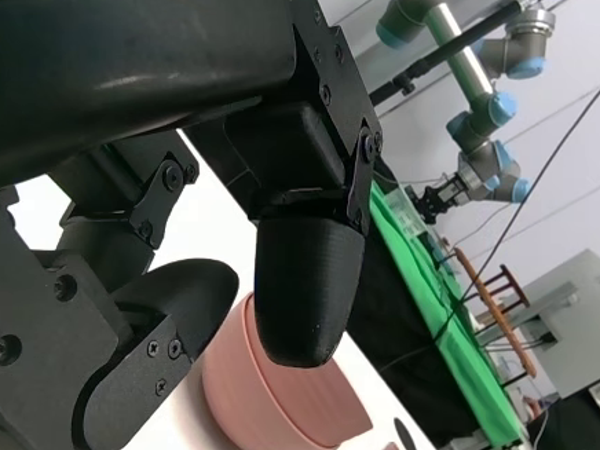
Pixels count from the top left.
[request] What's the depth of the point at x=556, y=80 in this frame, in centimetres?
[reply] around 210.8 centimetres
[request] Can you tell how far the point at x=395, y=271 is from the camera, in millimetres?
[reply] around 1041 millimetres
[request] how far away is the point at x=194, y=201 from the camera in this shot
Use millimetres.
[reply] around 548 millimetres
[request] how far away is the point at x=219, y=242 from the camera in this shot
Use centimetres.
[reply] around 54.1 centimetres
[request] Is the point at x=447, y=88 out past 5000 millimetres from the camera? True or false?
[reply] false
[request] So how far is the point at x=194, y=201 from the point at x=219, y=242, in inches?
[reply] around 1.9 inches
